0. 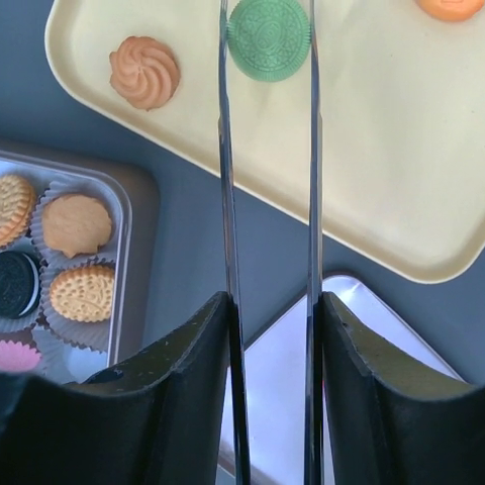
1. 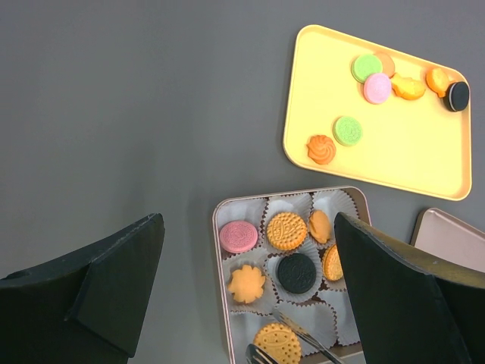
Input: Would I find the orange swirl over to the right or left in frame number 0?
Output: left
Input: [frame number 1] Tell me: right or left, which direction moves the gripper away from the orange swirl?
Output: left
